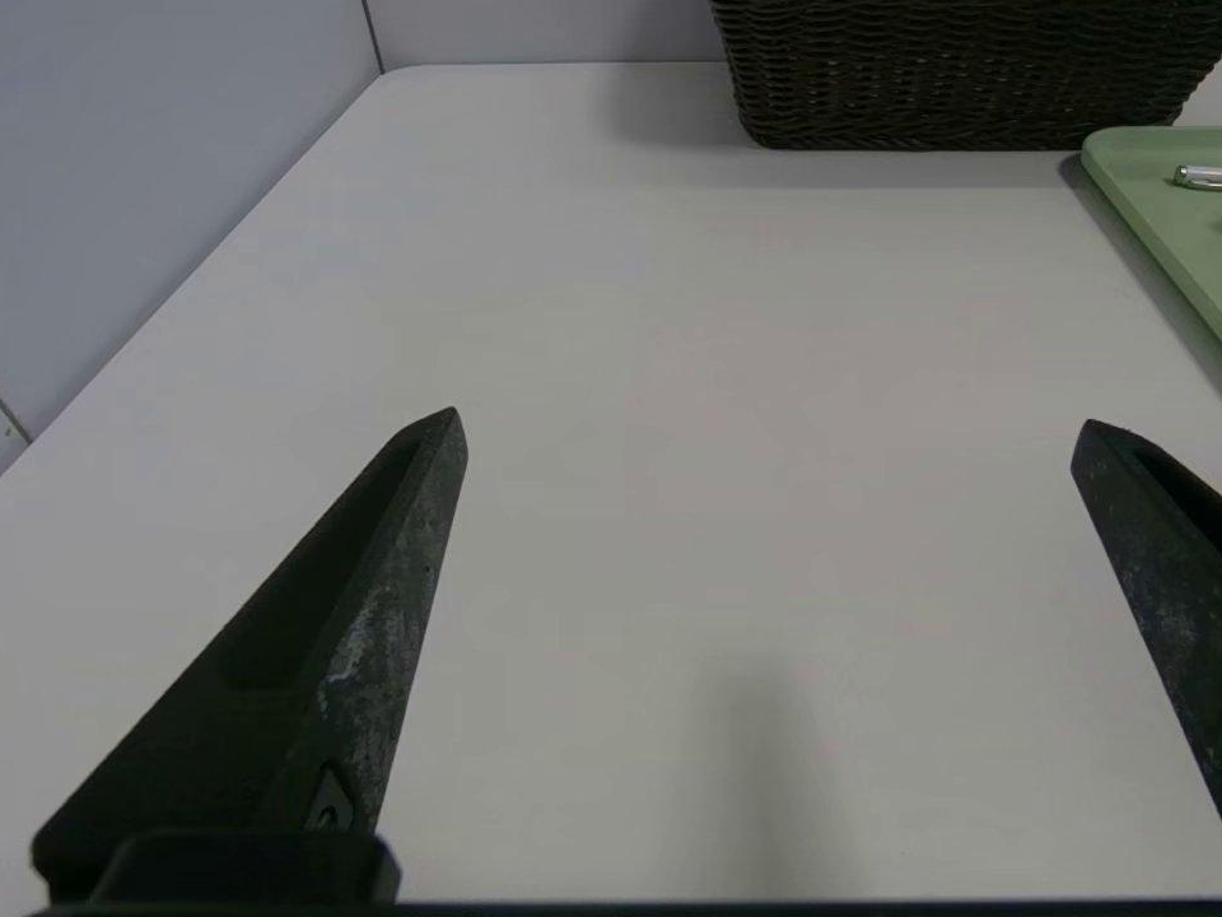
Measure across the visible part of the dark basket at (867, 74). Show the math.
True size ~ 23.6 cm
Edge pixels: (731, 74), (1206, 74)
Size in the image = 1206 - 731 = 475 px
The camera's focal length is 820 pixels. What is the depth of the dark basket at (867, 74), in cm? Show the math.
Distance from the camera = focal length * true size / size in the image = 820 * 23.6 / 475 = 40.7 cm
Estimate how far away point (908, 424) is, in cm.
27.9
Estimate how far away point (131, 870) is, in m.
0.056
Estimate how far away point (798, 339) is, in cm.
31.8
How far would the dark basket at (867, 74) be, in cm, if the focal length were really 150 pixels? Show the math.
Distance from the camera = focal length * true size / size in the image = 150 * 23.6 / 475 = 7.5 cm
